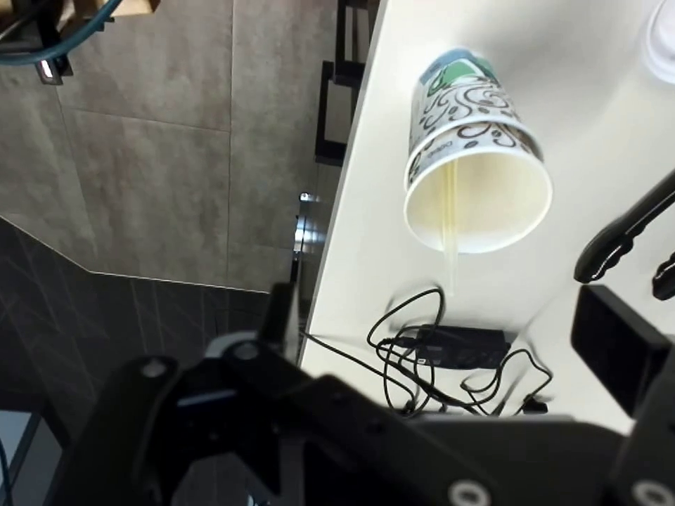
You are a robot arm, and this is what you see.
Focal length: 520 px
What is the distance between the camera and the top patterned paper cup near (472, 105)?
30.6 cm
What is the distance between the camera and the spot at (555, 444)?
8.9 cm
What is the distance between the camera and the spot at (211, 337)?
217.9 cm
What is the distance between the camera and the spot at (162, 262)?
181.3 cm
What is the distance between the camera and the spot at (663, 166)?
46.1 cm
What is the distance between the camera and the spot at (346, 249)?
54.9 cm
